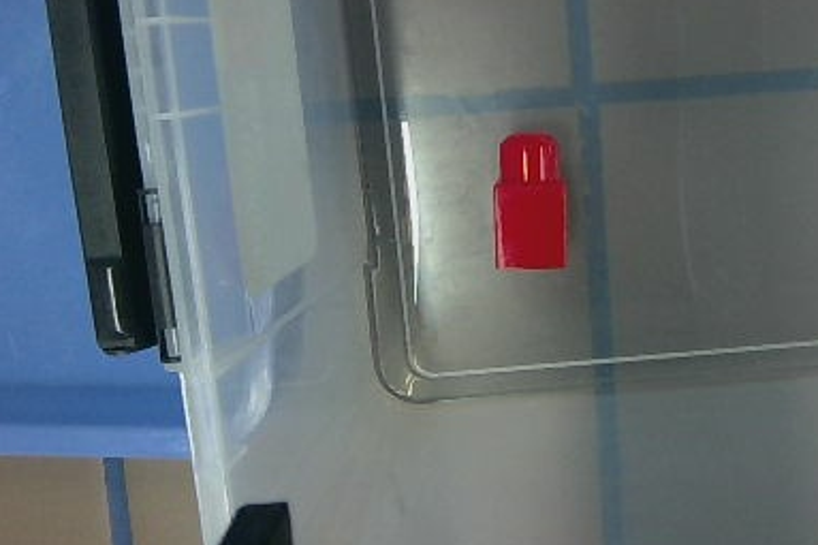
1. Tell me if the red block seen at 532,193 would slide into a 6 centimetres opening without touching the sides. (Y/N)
Y.
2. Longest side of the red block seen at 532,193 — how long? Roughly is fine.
Around 6 centimetres.
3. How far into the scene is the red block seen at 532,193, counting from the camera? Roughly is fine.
Around 42 centimetres.
